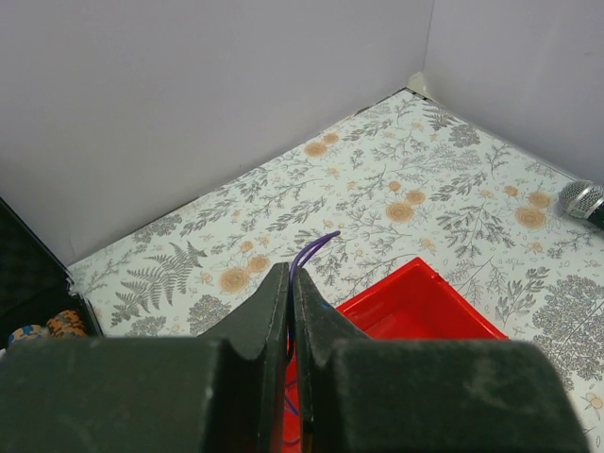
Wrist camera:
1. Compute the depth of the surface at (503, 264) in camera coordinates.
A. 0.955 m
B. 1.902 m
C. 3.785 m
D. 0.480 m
D.
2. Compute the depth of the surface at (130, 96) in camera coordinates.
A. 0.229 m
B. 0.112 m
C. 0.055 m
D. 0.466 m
D.
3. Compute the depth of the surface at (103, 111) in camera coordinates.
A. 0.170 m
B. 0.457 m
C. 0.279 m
B.
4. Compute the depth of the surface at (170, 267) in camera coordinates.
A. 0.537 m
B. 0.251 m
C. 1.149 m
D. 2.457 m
A.
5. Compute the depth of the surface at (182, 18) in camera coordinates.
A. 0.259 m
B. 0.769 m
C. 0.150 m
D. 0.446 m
D.
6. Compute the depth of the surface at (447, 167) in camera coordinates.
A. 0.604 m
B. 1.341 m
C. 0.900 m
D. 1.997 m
A.
